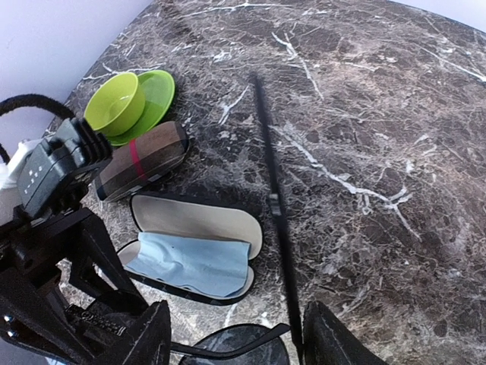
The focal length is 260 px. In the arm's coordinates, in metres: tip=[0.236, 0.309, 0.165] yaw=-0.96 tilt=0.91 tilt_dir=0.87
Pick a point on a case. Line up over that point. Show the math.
Case: pixel (178, 216)
Spot straight below the gripper: (287, 300)
Offset right in the picture ≈ -0.106 m
Offset up in the picture ≈ 0.086 m
Picture right, in the arm's axes = (cos(yaw), sin(yaw)) = (cos(-0.96), sin(-0.96)) = (0.574, -0.819)
Picture up, in the arm's axes = (-sin(yaw), cos(yaw)) = (0.819, 0.574)
Move = offset right · picture right + offset up · picture up = -0.106 · (0.574, -0.819) + 0.086 · (0.819, 0.574) = (0.010, 0.136) m
Goal = tip + move = (0.236, 0.309) + (0.010, 0.136) = (0.246, 0.445) m
Length of the move = √(0.010² + 0.136²) = 0.136 m
Lined up before moving (within 0.02 m)? 0.136 ≥ 0.02, so no
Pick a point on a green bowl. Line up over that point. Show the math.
Green bowl: pixel (114, 121)
Spot straight below the gripper: (287, 300)
Offset right in the picture ≈ -0.213 m
Offset up in the picture ≈ 0.224 m
Picture right, in the arm's axes = (cos(yaw), sin(yaw)) = (cos(-0.96), sin(-0.96)) = (0.574, -0.819)
Picture up, in the arm's axes = (-sin(yaw), cos(yaw)) = (0.819, 0.574)
Move = offset right · picture right + offset up · picture up = -0.213 · (0.574, -0.819) + 0.224 · (0.819, 0.574) = (0.061, 0.303) m
Goal = tip + move = (0.236, 0.309) + (0.061, 0.303) = (0.297, 0.612) m
Length of the move = √(0.061² + 0.303²) = 0.309 m
Lined up before moving (within 0.02 m)? 0.309 ≥ 0.02, so no
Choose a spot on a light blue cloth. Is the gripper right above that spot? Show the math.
Light blue cloth: pixel (209, 268)
Spot straight below the gripper: (287, 300)
Offset right in the picture ≈ -0.076 m
Offset up in the picture ≈ 0.034 m
Picture right, in the arm's axes = (cos(yaw), sin(yaw)) = (cos(-0.96), sin(-0.96)) = (0.574, -0.819)
Picture up, in the arm's axes = (-sin(yaw), cos(yaw)) = (0.819, 0.574)
Move = offset right · picture right + offset up · picture up = -0.076 · (0.574, -0.819) + 0.034 · (0.819, 0.574) = (-0.016, 0.082) m
Goal = tip + move = (0.236, 0.309) + (-0.016, 0.082) = (0.220, 0.391) m
Length of the move = √((-0.016)² + 0.082²) = 0.084 m
Lined up (within 0.02 m)? 0.084 ≥ 0.02, so no
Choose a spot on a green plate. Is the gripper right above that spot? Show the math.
Green plate: pixel (157, 84)
Spot straight below the gripper: (287, 300)
Offset right in the picture ≈ -0.182 m
Offset up in the picture ≈ 0.319 m
Picture right, in the arm's axes = (cos(yaw), sin(yaw)) = (cos(-0.96), sin(-0.96)) = (0.574, -0.819)
Picture up, in the arm's axes = (-sin(yaw), cos(yaw)) = (0.819, 0.574)
Move = offset right · picture right + offset up · picture up = -0.182 · (0.574, -0.819) + 0.319 · (0.819, 0.574) = (0.157, 0.332) m
Goal = tip + move = (0.236, 0.309) + (0.157, 0.332) = (0.393, 0.641) m
Length of the move = √(0.157² + 0.332²) = 0.367 m
Lined up (within 0.02 m)? 0.367 ≥ 0.02, so no
